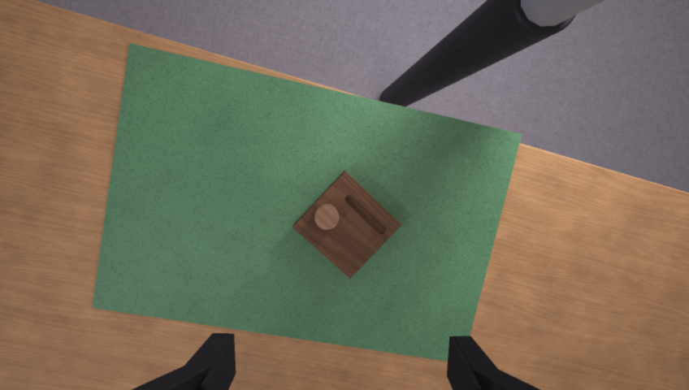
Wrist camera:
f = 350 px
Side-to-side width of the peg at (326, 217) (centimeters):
3.0 cm
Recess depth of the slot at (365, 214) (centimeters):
0.5 cm
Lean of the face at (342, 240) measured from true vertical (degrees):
90 degrees
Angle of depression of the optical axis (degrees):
81 degrees
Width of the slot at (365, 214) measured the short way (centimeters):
1.2 cm
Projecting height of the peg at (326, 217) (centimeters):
1.5 cm
